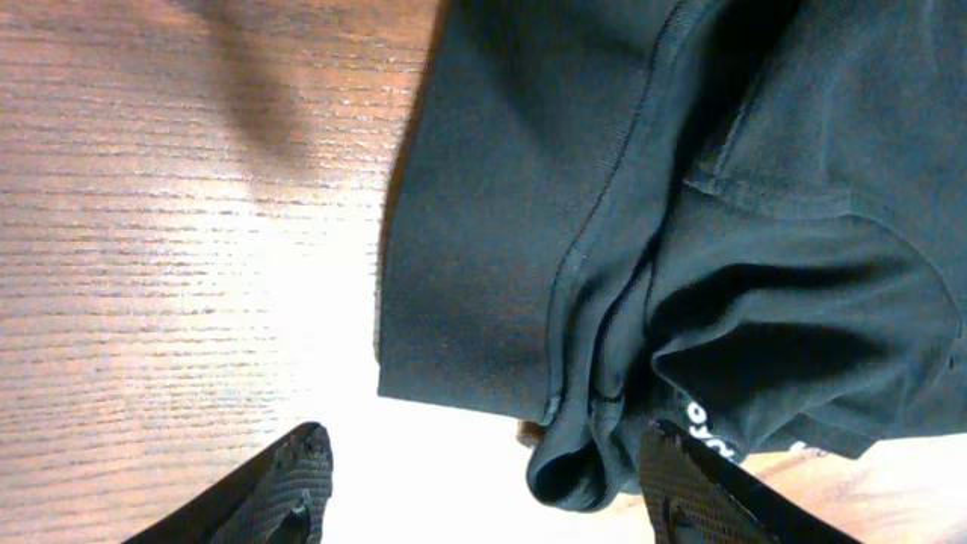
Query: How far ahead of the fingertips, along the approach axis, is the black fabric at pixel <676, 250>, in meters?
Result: 0.080m
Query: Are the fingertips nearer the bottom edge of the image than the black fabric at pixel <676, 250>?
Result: yes
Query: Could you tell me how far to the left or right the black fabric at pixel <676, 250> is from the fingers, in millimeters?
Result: right by 64mm
